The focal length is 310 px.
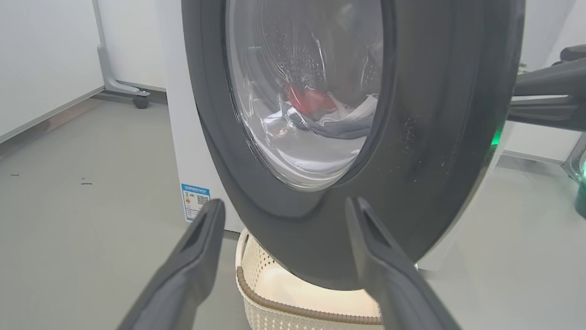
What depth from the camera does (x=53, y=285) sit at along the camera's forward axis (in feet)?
1.799

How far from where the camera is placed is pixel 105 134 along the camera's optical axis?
105.3 centimetres

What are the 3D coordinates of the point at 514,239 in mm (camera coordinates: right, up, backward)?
(589, -198, -824)

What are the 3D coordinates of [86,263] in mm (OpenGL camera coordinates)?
(-422, -202, -601)

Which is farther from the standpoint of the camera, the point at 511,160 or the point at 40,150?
the point at 511,160

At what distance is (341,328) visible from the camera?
42.3 cm

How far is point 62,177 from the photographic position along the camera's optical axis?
0.820 metres

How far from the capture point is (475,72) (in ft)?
0.413

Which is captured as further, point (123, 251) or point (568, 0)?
point (123, 251)

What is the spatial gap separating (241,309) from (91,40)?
44.08 inches

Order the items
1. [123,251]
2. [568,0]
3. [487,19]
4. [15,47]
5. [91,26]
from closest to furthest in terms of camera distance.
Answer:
[487,19], [568,0], [123,251], [15,47], [91,26]

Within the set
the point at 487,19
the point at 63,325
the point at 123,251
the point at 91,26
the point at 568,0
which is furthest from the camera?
the point at 91,26

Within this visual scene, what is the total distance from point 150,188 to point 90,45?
26.53 inches

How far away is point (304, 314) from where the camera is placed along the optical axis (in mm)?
408

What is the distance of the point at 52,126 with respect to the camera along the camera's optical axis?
1057 millimetres

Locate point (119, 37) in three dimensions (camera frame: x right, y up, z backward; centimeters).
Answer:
(-65.7, 48.5, -114.0)

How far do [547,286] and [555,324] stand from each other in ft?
0.366

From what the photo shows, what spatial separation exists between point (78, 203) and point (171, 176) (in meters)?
0.244

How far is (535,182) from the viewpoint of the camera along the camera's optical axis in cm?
110.0

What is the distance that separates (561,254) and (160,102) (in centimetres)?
144.5

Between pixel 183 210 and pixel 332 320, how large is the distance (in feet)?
1.458

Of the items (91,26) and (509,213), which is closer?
(509,213)

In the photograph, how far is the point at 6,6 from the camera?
790 millimetres
